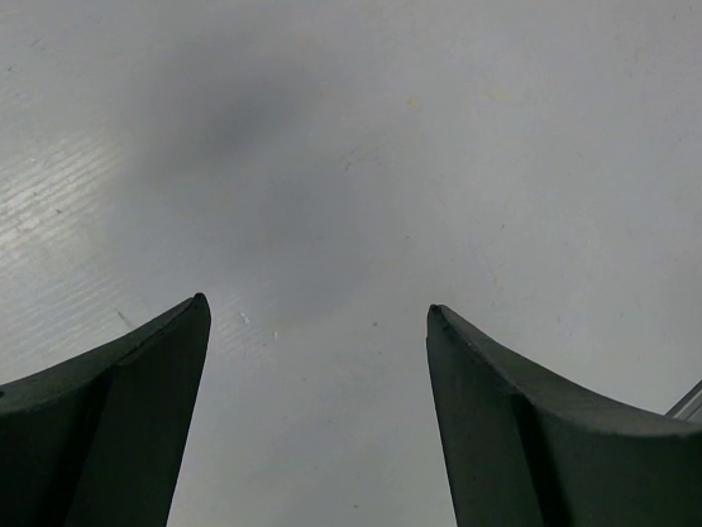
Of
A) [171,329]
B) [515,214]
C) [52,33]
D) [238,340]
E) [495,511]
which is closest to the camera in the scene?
[495,511]

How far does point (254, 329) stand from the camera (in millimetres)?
314

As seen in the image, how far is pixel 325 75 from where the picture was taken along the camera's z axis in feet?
0.98

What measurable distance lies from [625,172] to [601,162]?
0.099ft

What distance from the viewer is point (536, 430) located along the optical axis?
0.229ft

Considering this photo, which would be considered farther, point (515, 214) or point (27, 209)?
point (515, 214)

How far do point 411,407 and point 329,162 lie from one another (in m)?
0.19

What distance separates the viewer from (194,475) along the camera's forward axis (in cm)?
31.7

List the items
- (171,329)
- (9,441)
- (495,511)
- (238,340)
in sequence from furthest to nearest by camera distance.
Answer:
(238,340) > (171,329) > (495,511) > (9,441)

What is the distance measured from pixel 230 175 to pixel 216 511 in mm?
222

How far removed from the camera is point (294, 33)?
0.29m

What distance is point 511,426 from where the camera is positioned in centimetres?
8.0

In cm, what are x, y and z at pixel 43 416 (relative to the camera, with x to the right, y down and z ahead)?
(-4.2, 2.1, 6.6)

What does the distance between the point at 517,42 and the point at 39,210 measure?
0.33 m

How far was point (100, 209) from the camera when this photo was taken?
0.868 feet

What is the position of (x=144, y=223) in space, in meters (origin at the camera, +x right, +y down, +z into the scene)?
(-0.117, -0.023, 0.275)

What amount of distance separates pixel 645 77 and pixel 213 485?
0.45 m

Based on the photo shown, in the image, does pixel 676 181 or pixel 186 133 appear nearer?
pixel 186 133

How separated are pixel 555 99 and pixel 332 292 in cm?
22.4

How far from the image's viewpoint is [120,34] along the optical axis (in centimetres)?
25.2

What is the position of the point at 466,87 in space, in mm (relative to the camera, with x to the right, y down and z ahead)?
(79, -121, 340)

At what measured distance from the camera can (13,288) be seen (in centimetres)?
25.6

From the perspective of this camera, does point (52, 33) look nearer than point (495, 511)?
No
